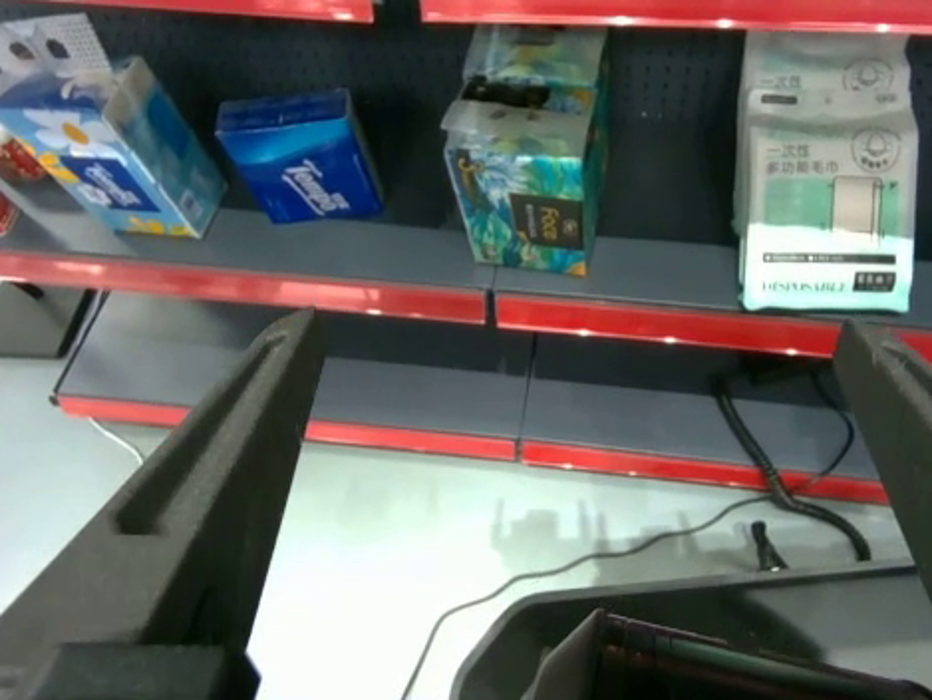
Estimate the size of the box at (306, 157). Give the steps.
True span ≈ 14.5 cm
Opposite edges: (237, 165), (365, 151)
Span in the image = √((365 − 237)² + (165 − 151)²) = 129 px
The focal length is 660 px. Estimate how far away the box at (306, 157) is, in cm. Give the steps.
Depth = focal length × true span / span in the image = 660 × 14.5 / 129 = 74.2 cm
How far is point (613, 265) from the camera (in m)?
0.755
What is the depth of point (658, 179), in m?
0.818
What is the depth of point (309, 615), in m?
1.135
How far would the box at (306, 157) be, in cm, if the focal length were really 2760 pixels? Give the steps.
Depth = focal length × true span / span in the image = 2760 × 14.5 / 129 = 310.2 cm
